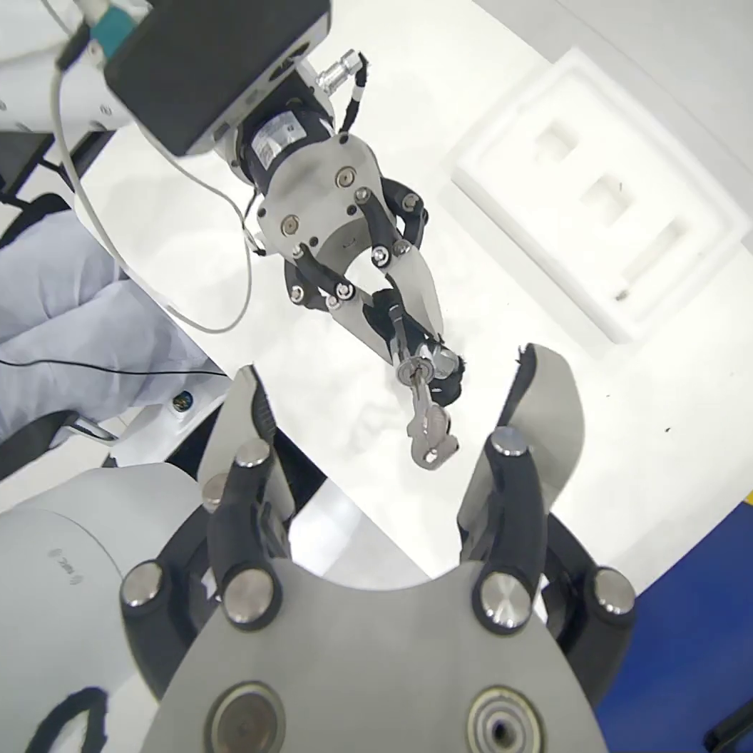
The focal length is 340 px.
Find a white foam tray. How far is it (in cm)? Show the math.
Pixel: (576, 171)
Endpoints: (536, 263), (667, 132)
Apparent size = √((667 - 536)² + (263 - 132)²) = 185 px
Actual size ≈ 21.9 cm
Distance = focal length · actual size / apparent size = 340 · 21.9 / 185 = 40.2 cm
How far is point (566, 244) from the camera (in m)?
0.393
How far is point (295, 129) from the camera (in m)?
0.179
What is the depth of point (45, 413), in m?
0.564
